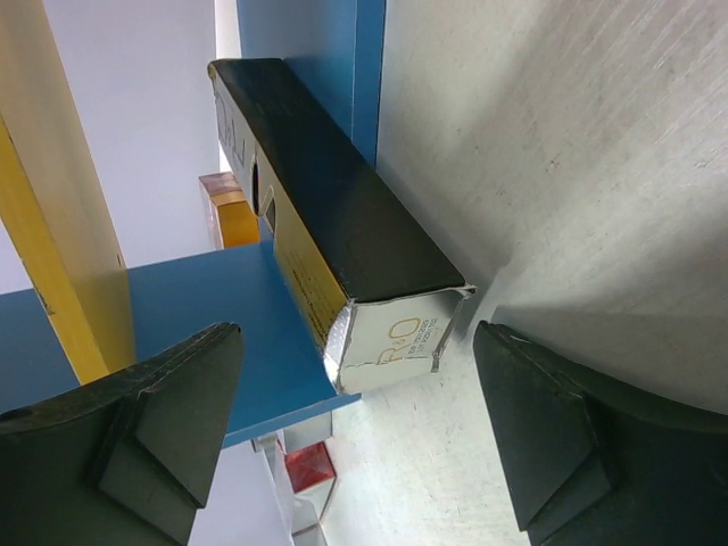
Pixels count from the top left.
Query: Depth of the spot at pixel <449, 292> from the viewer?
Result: 133 millimeters
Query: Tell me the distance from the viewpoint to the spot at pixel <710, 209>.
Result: 84 millimeters
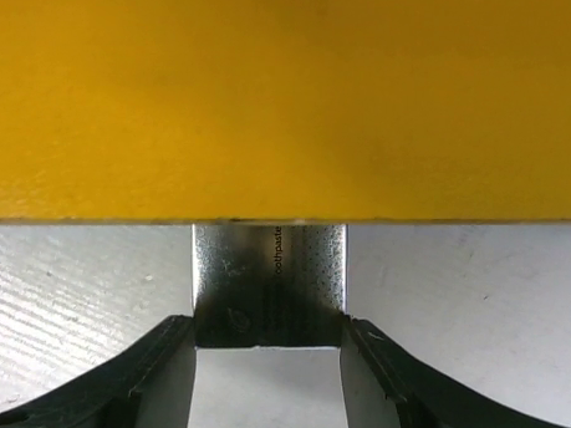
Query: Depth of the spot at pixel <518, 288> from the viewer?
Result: 212 millimeters
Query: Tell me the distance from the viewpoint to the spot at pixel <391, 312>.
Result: 205 millimeters
